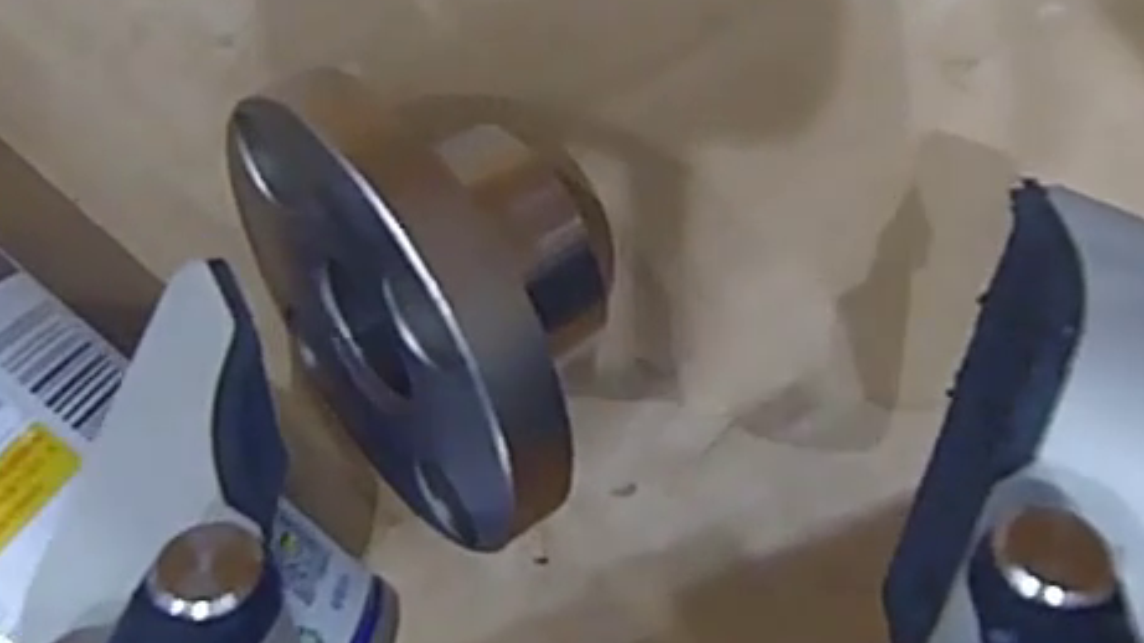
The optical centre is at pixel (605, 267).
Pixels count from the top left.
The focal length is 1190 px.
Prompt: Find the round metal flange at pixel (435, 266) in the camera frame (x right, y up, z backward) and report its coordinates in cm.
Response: (-1.2, 0.1, -10.4)

